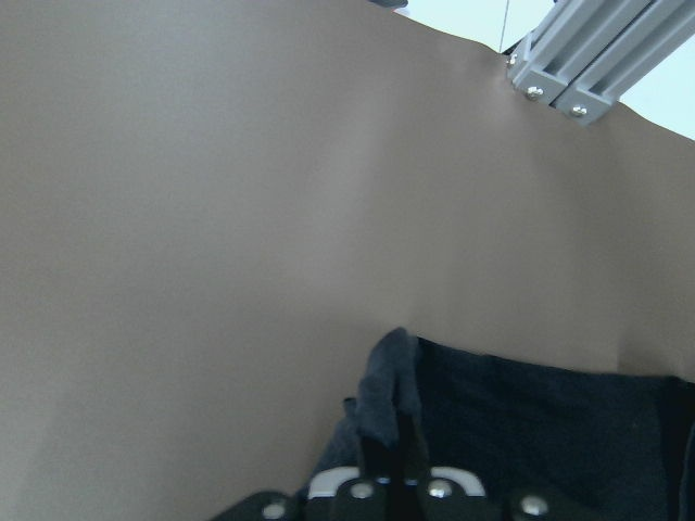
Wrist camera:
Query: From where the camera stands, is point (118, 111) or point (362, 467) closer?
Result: Of point (118, 111) and point (362, 467), the camera is closer to point (362, 467).
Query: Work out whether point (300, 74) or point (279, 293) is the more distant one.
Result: Of the pair point (300, 74) and point (279, 293), the one farther out is point (300, 74).
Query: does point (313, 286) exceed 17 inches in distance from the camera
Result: No
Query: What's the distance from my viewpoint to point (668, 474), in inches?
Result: From the lens, point (668, 474) is about 9.6 inches away.
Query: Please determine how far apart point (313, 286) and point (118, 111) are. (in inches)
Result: A straight line from point (313, 286) to point (118, 111) would be 5.5 inches long.
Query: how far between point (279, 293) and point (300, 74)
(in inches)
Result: Point (279, 293) and point (300, 74) are 5.6 inches apart.
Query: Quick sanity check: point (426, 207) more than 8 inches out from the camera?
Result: Yes
